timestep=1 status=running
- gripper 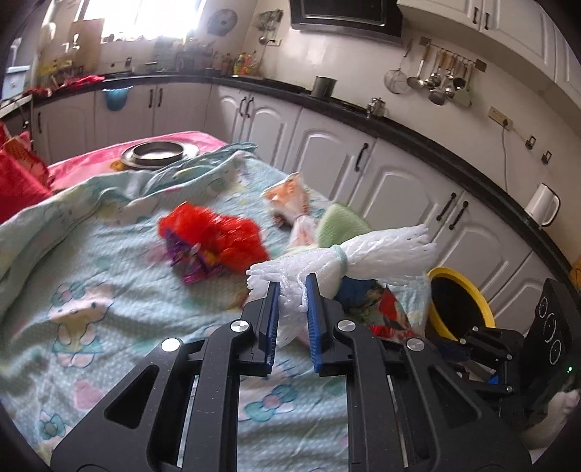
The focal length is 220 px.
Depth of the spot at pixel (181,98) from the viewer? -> approximately 1.174 metres
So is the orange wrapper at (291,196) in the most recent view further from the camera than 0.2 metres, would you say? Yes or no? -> yes
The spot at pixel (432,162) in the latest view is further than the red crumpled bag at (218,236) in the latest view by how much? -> approximately 0.410 metres
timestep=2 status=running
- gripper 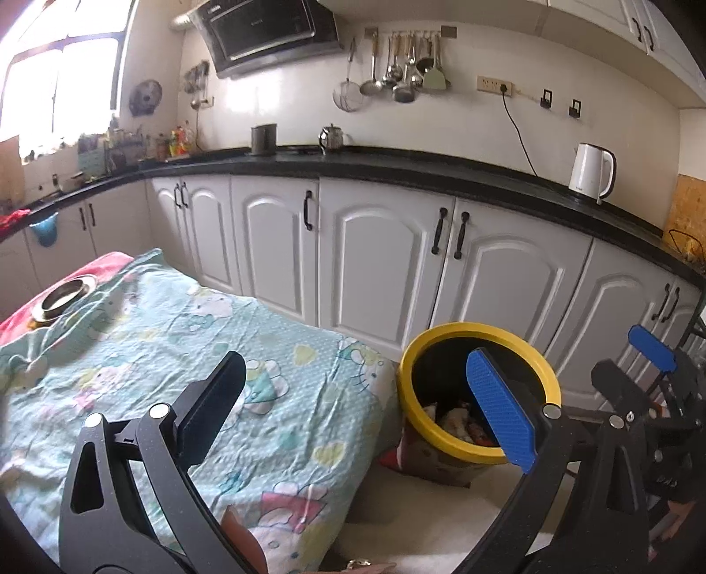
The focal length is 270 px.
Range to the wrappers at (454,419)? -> approximately 0.476 metres
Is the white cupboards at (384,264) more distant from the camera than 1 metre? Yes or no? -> no
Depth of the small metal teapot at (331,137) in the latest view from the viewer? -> approximately 1.101 metres
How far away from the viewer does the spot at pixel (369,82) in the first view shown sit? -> approximately 1.151 metres
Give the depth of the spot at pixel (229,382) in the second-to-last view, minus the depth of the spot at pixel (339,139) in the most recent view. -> -1.073 metres
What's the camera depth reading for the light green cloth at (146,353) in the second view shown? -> approximately 0.279 metres
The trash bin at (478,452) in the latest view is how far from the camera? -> approximately 0.246 metres
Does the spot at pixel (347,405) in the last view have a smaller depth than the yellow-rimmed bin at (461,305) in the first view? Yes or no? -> yes
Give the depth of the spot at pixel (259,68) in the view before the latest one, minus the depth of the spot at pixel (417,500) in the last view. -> 1.350 metres
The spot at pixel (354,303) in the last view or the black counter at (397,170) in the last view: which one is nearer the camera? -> the black counter at (397,170) in the last view
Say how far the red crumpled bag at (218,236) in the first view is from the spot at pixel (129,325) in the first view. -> approximately 0.143 metres
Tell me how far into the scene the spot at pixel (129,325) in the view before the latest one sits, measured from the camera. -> approximately 0.163 metres
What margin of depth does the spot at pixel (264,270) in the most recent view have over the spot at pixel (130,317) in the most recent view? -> approximately 0.691 metres
